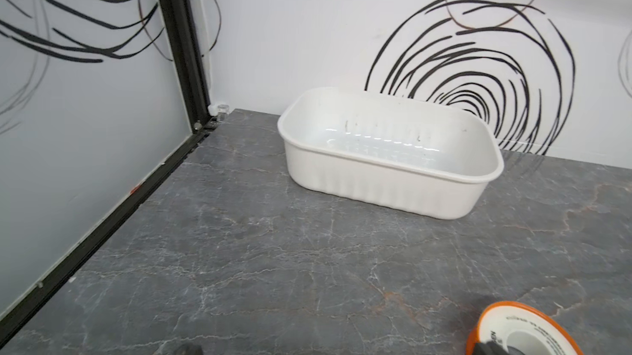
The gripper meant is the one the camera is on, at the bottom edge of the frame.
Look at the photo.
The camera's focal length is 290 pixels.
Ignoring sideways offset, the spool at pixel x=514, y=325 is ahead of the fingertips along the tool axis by 8.4cm.
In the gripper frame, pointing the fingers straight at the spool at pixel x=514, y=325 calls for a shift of 13.1cm right and 8.8cm down.
